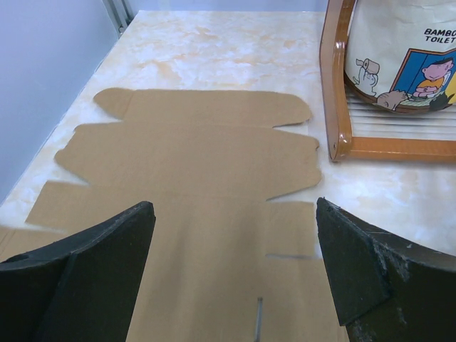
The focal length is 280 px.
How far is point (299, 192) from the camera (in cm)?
25.2
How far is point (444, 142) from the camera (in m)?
0.241
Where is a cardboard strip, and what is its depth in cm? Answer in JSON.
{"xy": [269, 110], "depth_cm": 31.3}
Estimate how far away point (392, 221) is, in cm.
23.1
